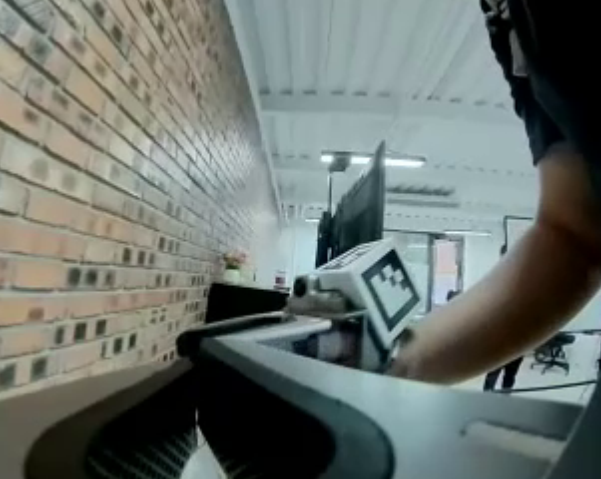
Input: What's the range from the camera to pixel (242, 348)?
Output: 10.6 centimeters
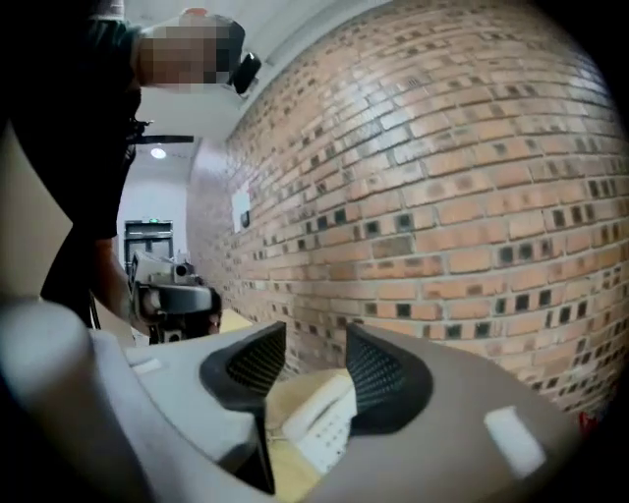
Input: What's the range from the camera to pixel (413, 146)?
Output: 31.4 centimeters
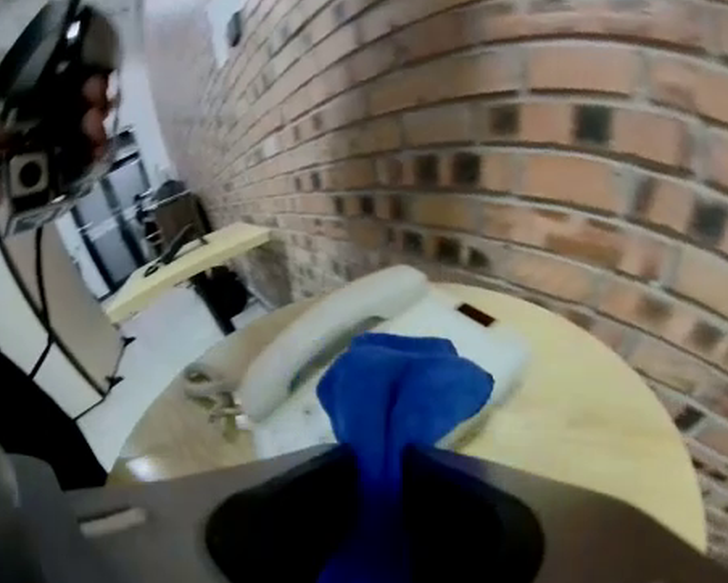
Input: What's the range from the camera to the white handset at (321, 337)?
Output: 19.5 centimeters
